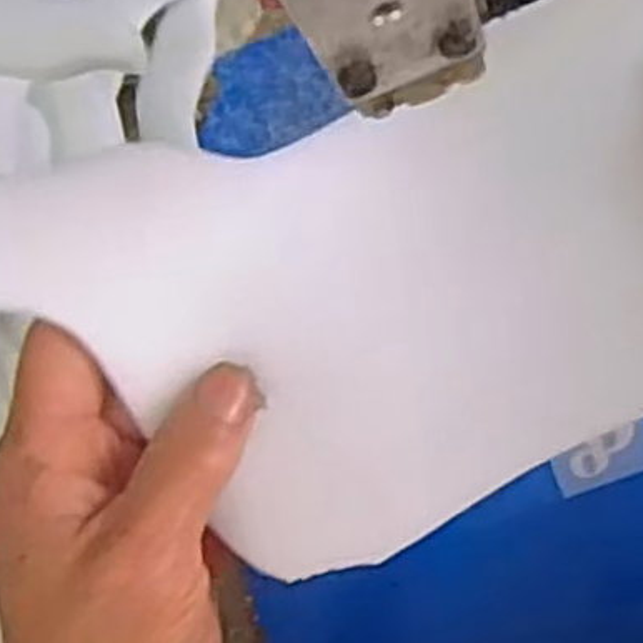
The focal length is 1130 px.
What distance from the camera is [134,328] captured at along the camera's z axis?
32.4 cm

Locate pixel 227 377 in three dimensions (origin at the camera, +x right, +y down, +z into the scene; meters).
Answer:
(-0.026, 0.016, 0.321)

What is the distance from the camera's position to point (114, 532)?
0.951 feet

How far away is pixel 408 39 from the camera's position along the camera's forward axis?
25.0 cm

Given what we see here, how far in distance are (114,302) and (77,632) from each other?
9.1 centimetres

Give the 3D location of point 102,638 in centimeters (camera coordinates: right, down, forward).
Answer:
(-5.5, 8.0, 28.3)

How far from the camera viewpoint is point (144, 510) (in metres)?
0.294

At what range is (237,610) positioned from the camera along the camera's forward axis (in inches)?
20.07

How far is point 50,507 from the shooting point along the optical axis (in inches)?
11.71

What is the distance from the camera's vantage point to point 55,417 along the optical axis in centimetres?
31.0

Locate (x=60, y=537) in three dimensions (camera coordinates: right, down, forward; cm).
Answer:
(-6.7, 5.6, 29.5)

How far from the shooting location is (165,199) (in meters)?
0.330

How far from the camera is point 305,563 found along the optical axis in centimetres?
32.3

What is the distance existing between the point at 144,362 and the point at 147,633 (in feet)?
0.254
